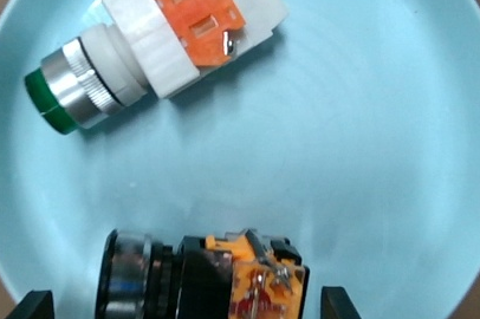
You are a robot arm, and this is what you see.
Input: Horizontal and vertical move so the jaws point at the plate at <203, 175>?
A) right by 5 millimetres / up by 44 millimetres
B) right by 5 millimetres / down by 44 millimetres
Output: A
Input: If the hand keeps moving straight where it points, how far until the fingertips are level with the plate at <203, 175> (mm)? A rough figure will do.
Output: 8 millimetres.
